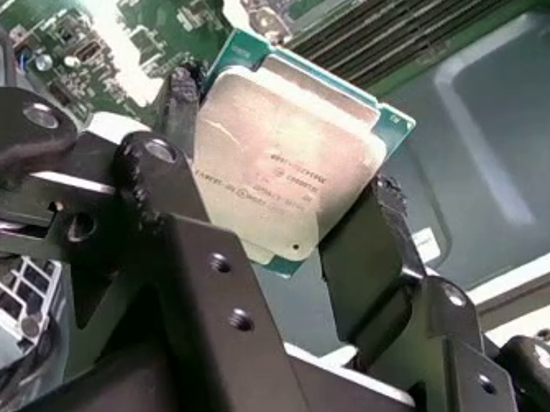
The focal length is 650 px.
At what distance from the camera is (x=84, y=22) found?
0.969 ft

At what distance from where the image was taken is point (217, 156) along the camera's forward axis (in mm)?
144

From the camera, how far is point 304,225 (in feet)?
0.504

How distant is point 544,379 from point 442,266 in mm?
117

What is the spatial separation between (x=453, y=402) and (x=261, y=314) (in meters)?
0.030

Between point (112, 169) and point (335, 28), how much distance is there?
210 millimetres

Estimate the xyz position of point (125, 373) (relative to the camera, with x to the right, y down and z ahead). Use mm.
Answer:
(-17, 19, 74)

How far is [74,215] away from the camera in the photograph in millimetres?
108

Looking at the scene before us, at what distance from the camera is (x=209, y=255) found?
88 mm

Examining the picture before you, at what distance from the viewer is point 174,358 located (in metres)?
0.078

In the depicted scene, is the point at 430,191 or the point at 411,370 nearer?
the point at 411,370

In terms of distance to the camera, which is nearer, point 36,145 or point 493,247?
point 36,145

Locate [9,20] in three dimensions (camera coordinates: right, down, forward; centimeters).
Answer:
(-12.4, -8.7, 29.3)

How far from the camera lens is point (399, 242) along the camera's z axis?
13.6 centimetres

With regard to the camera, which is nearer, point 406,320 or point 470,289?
point 406,320

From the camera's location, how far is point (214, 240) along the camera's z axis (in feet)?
0.302

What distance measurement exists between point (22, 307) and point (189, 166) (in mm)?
233

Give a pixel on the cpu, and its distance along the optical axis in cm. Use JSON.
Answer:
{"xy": [289, 174], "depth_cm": 14.8}
